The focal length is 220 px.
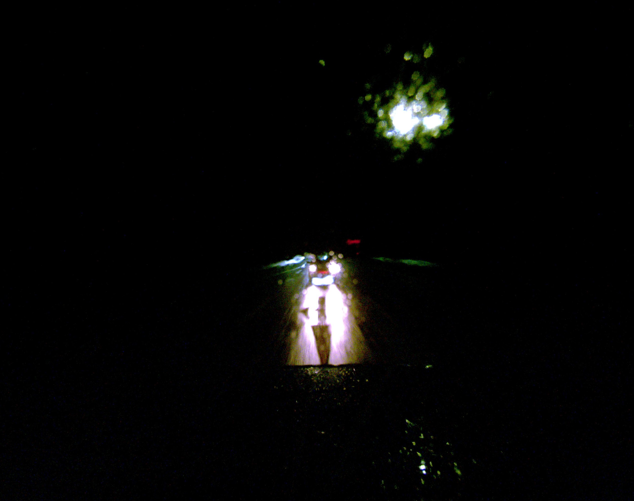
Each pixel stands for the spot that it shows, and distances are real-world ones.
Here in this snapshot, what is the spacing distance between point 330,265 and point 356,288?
3514 mm

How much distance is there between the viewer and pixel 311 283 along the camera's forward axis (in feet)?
39.2

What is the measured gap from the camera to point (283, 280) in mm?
13150

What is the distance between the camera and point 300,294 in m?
8.98

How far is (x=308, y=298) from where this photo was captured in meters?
8.10

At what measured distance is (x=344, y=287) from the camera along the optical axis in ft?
33.6

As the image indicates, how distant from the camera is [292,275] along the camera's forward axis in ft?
52.5

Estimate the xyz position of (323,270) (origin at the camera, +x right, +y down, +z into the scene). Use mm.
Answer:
(308, 1028, 12818)

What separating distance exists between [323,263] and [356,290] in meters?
3.35

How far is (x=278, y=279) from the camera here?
46.7 ft

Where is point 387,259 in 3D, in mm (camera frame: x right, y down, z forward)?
(6743, 635, 21673)

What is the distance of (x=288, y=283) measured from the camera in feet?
39.9

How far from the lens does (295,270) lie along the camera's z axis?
19898 mm

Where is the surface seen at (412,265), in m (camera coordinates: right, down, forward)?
(6.60, 0.86, 15.60)
